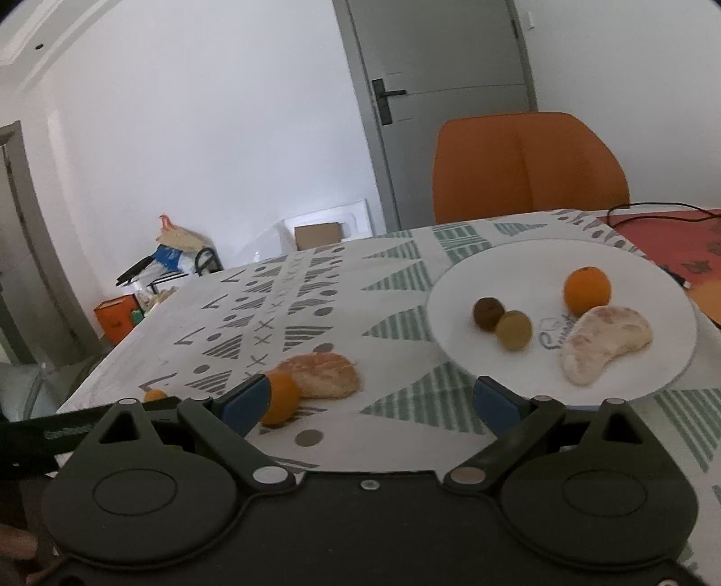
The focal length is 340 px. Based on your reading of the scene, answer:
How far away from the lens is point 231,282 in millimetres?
494

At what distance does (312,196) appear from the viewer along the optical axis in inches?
66.49

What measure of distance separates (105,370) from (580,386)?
1.682ft

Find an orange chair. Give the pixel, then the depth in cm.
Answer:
(527, 167), 67.6 cm

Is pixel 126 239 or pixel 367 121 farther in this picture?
pixel 126 239

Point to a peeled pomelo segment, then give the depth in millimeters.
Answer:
(604,341), 187 millimeters

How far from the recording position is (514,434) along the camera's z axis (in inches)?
2.73

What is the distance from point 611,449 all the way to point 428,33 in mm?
1773

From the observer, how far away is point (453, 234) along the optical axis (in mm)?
451

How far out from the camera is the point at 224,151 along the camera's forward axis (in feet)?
5.188

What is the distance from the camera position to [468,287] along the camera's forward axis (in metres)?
0.273

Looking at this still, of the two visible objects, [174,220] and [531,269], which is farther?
[174,220]

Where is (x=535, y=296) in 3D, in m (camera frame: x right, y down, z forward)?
(0.143, -0.002, 0.267)

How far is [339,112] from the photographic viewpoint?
1468 mm

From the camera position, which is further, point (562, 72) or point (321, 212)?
point (321, 212)

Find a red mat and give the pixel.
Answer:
[676,239]

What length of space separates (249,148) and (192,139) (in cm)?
37.0

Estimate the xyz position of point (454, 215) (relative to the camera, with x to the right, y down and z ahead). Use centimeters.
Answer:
(16.7, -16.8, 65.0)

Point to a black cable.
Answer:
[667,213]

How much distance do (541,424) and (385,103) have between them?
1.668 meters

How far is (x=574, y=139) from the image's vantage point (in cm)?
61.6

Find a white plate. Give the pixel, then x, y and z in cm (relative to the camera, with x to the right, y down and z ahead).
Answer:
(654, 365), at (18.1, 4.3, 15.5)
